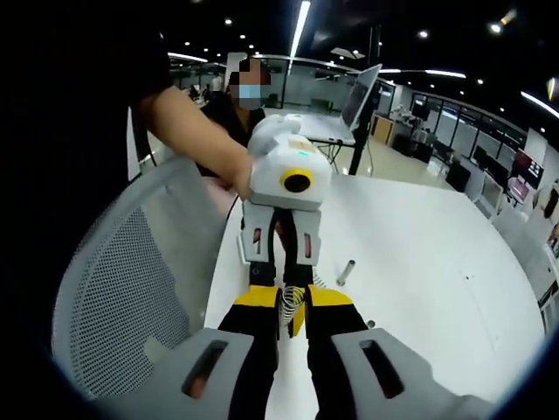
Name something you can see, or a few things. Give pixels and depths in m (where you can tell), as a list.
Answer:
- spring (293, 306): 0.143 m
- mesh chair (131, 280)

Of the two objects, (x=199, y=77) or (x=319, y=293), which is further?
(x=199, y=77)

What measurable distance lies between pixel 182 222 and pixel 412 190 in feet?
2.558

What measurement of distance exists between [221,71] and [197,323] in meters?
5.825

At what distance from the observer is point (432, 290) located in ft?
0.872

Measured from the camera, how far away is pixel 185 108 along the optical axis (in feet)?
0.750

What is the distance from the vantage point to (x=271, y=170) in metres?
0.148

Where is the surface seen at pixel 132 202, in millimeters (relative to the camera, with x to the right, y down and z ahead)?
(-207, -7, 184)

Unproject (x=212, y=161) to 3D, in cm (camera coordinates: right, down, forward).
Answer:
(-10.3, -6.4, 23.7)

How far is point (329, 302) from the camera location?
85 millimetres

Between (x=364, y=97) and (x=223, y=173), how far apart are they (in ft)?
1.353

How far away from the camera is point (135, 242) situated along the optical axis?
176 millimetres

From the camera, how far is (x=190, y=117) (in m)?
0.230

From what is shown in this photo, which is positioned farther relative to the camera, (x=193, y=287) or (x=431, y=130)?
(x=431, y=130)

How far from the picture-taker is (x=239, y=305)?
82 millimetres

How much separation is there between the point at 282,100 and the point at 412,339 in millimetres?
5442

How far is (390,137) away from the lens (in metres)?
4.022

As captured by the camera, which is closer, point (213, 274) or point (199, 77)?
point (213, 274)
